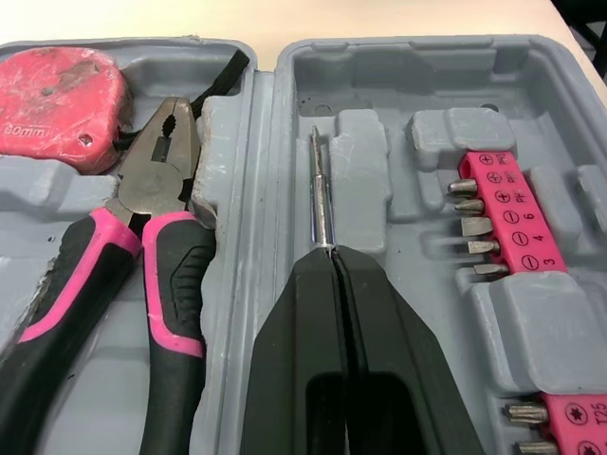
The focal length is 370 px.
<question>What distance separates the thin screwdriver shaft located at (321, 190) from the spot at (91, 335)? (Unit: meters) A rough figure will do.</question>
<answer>0.08</answer>
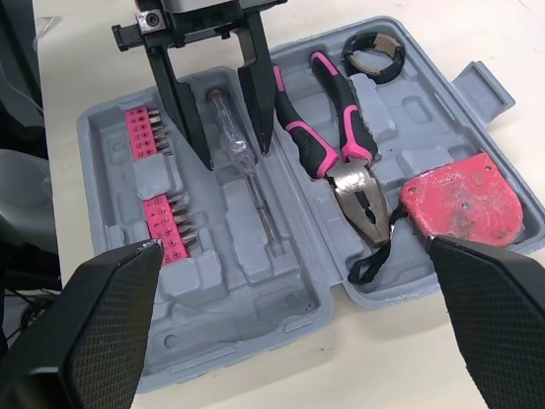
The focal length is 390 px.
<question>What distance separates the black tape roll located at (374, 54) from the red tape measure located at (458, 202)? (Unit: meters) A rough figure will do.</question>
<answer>0.14</answer>
